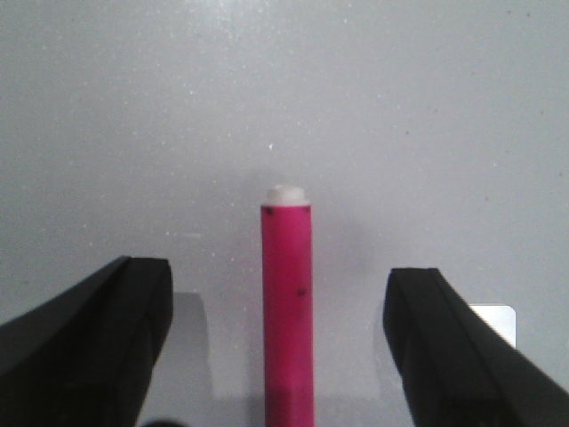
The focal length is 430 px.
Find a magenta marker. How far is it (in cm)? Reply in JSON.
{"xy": [285, 213], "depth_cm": 13.5}
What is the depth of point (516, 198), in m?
0.148
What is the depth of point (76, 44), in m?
0.145
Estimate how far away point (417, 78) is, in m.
0.147
